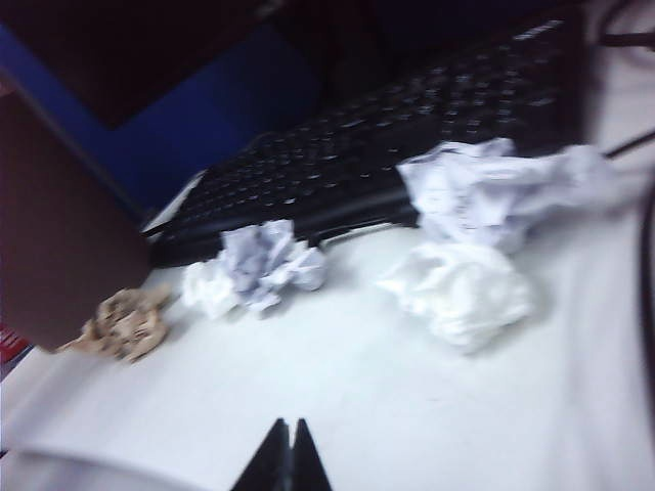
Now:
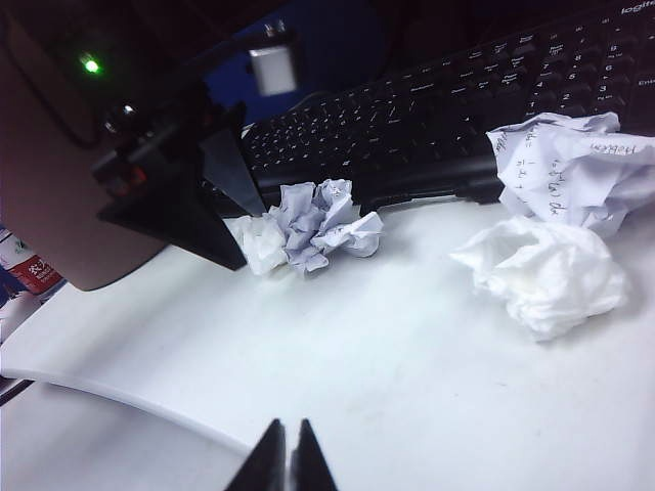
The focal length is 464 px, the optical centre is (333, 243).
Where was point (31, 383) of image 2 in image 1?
[5, 454]
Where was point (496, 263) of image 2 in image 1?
[416, 286]
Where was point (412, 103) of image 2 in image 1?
[346, 139]
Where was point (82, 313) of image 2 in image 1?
[48, 378]
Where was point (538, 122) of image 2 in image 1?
[444, 151]
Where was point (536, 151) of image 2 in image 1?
[443, 179]
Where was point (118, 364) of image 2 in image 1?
[84, 426]
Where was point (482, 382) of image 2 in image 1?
[417, 398]
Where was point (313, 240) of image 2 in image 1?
[261, 280]
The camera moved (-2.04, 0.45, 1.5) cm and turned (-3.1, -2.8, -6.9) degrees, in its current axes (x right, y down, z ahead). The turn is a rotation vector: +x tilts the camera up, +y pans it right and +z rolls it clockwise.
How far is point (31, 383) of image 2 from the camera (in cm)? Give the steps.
In image 1: (5, 454)
Lens distortion: small
Corrected for the turn = (5, 454) rotated by (3.1, 2.8, 6.9) degrees = (24, 381)
Parallax in x = 24 - 31 = -7 px, too small to triangulate
Estimated depth ≈ 49.3 cm
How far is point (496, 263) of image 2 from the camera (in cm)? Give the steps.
In image 1: (416, 286)
Lens distortion: small
Corrected for the turn = (416, 286) rotated by (3.1, 2.8, 6.9) degrees = (435, 272)
Parallax in x = 435 - 496 = -61 px
Pixels from centre = 435 - 333 = 102 px
Depth = (focal length × move right - pixels from centre × move ahead) / parallax = (464 × (-2.04) - 102 × 1.5) / (-61) = (-946.56 - 153) / (-61) = -1099.56 / (-61) = 18.0 cm
